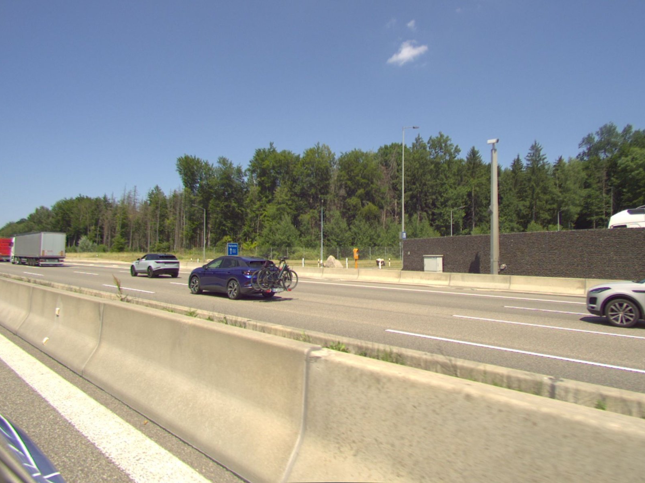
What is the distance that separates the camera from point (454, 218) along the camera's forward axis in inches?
2834

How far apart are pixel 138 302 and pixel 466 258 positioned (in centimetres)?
2109

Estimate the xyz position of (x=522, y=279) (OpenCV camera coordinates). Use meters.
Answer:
(10.61, 1.99, 20.89)

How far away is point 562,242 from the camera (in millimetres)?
22978

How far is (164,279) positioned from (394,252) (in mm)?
50232

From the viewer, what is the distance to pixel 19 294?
790 centimetres

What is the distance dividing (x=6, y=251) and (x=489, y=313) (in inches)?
3040

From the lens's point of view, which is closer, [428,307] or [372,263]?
[428,307]

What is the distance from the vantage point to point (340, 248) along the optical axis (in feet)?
229

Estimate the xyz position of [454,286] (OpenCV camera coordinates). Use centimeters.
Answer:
(780, 257, 2330)

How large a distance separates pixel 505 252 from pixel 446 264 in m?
4.64

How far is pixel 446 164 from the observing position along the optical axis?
77987mm

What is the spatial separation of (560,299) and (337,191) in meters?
62.5

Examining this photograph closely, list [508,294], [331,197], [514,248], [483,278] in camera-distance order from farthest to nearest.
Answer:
[331,197] → [514,248] → [483,278] → [508,294]

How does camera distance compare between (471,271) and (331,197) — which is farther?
(331,197)

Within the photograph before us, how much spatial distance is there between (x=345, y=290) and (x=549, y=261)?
1602 cm

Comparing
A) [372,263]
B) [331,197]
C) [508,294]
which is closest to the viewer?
[508,294]

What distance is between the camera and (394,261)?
6966 cm

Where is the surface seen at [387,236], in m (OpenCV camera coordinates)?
(11.97, -0.89, 73.37)

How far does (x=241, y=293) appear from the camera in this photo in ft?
47.9

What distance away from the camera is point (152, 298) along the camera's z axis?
53.0ft

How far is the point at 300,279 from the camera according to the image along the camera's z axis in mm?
12625

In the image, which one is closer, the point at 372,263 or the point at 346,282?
the point at 346,282
